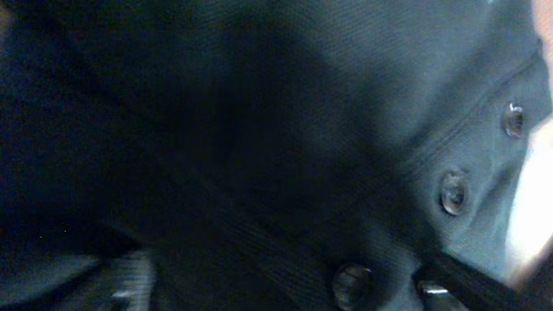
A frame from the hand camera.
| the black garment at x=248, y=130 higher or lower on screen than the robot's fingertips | higher |
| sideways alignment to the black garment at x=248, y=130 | left 0.7 cm |
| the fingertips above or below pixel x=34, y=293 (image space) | above |
